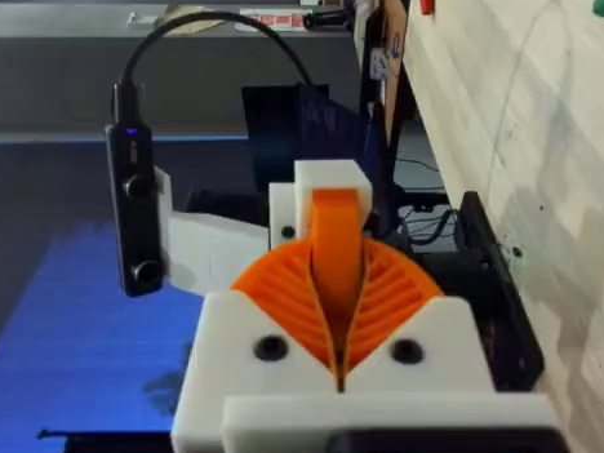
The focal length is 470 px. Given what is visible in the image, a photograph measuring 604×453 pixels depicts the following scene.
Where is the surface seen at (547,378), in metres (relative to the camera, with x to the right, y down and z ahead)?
(0.179, 0.111, 0.335)

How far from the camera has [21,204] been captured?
113.94 inches

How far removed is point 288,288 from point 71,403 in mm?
2397

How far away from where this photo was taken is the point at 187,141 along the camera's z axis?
321.6 centimetres

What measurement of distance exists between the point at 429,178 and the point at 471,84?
186.5 cm

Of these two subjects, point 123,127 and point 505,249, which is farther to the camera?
point 505,249

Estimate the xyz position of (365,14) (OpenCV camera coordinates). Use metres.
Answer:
(0.227, -0.754, 1.661)

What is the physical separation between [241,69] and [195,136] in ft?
2.020

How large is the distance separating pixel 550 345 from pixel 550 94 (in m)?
0.178

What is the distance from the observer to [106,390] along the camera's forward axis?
2.225 metres

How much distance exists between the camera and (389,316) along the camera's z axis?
0.517 ft

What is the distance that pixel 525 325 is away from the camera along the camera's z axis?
36.0 cm

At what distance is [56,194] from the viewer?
2951mm

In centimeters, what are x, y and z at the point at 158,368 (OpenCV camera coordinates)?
(-68.1, 67.5, 229.2)

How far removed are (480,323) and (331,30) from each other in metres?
2.471

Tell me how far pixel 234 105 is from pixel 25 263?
58.80 inches

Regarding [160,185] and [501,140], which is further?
[501,140]

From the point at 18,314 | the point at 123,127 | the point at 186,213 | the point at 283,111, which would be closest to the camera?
the point at 123,127

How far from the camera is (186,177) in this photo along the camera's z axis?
301.3 centimetres

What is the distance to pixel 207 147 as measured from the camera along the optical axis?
125.19 inches

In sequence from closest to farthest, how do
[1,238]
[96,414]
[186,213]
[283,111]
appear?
1. [186,213]
2. [283,111]
3. [96,414]
4. [1,238]

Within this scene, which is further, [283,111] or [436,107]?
[283,111]

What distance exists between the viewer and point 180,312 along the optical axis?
2.466 m
